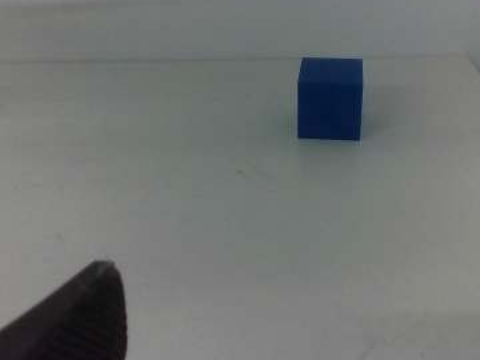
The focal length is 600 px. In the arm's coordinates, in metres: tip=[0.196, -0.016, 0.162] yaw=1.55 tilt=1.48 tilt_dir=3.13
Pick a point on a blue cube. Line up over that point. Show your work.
Blue cube: pixel (331, 96)
Going straight down, the gripper lands: below the picture
Offset right in the picture ≈ 0.032 m
Offset up in the picture ≈ 0.344 m
Picture right, in the arm's axes = (cos(yaw), sin(yaw)) = (cos(1.55), sin(1.55)) = (0.021, 1.000)
Picture up, in the arm's axes = (-sin(yaw), cos(yaw)) = (-1.000, 0.021)
Move = offset right × picture right + offset up × picture up = 0.032 × (0.021, 1.000) + 0.344 × (-1.000, 0.021) = (-0.343, 0.039) m
Goal = tip + move = (0.196, -0.016) + (-0.343, 0.039) = (-0.147, 0.023) m
Distance to move = √((-0.343)² + 0.039²) = 0.345 m
Already lined up (within 0.02 m)? 0.345 ≥ 0.02, so no
